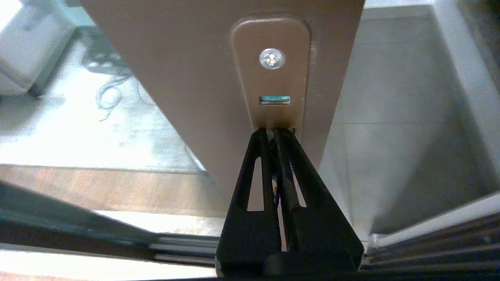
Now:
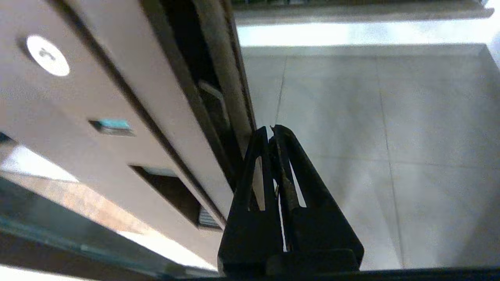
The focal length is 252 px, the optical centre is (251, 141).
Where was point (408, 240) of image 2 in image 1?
[355, 191]
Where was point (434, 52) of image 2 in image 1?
[386, 15]
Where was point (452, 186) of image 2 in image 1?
[395, 142]
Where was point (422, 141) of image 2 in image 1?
[372, 102]
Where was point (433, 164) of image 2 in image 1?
[380, 123]
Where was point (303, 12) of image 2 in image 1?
out of view
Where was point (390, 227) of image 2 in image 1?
[340, 181]
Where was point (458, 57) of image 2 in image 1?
[408, 20]
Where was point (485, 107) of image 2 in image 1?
[428, 67]
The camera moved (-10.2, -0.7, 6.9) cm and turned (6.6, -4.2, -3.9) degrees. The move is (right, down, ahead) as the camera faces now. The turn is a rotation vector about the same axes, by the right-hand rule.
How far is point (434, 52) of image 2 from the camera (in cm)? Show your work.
In image 1: (386, 15)
Lens distortion: small
With the camera's turn undone = (386, 15) rotated by (-6.6, 4.2, 3.9) degrees = (411, 55)
Disparity in x = 411 − 434 = -23 px
Pixels from centre = 411 − 251 = 160 px
Depth = (focal length × move right − pixels from centre × move ahead) / disparity = (252 × (-10.2) − 160 × 6.9) / (-23) = (-2570.4 − 1104) / (-23) = -3674.4 / (-23) = 159.8 cm
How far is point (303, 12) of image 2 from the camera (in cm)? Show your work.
In image 1: out of view, so can't triangulate
Depth ≈ 163.4 cm
